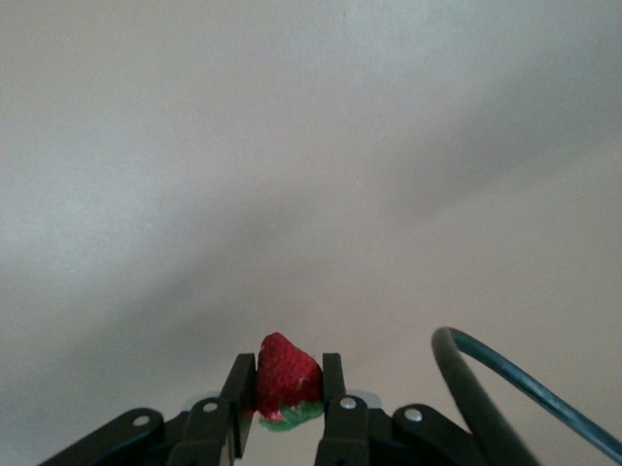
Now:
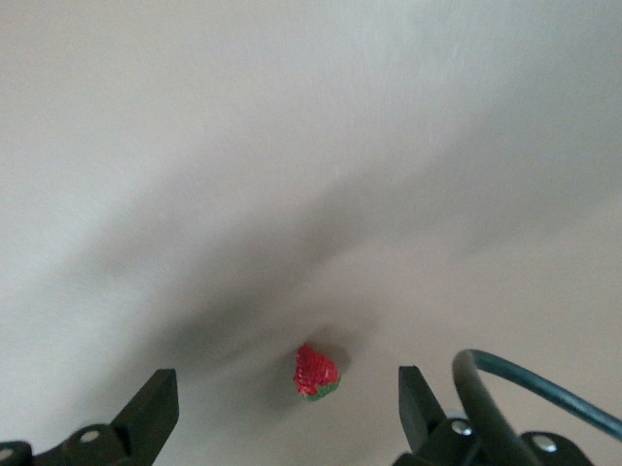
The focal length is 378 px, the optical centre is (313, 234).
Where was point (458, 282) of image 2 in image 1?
[373, 288]
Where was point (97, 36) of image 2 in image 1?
[107, 84]
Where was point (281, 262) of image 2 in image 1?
[240, 264]
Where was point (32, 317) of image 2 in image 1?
[39, 294]
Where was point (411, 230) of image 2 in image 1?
[340, 248]
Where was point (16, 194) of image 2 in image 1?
[33, 198]
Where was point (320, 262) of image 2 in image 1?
[270, 266]
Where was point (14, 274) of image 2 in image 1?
[26, 259]
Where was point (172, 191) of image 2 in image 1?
[159, 205]
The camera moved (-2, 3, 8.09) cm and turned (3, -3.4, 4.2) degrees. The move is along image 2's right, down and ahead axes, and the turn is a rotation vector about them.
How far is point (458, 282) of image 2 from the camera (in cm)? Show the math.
Match in image 1: (373, 288)
Lens distortion: small
Corrected for the turn = (373, 288) rotated by (-3, 3.4, -4.2) degrees = (401, 304)
Parallax in x = 401 − 458 = -57 px
Pixels from centre = 401 − 313 = 88 px
Depth = (focal length × move right − pixels from centre × move ahead) / parallax = (378 × (-2) − 88 × 8.09) / (-57) = (-756 − 711.92) / (-57) = -1467.92 / (-57) = 25.8 cm
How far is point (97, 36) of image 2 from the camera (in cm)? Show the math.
Match in image 1: (107, 84)
Lens distortion: small
Corrected for the turn = (107, 84) rotated by (-3, 3.4, -4.2) degrees = (129, 124)
Parallax in y = 124 − 36 = 88 px
Pixels from centre = 124 − 234 = -110 px
Depth = (focal length × move down − pixels from centre × move ahead) / parallax = (378 × 3 − (-110) × 8.09) / 88 = (1134 − (-889.9)) / 88 = 2023.9 / 88 = 23.0 cm
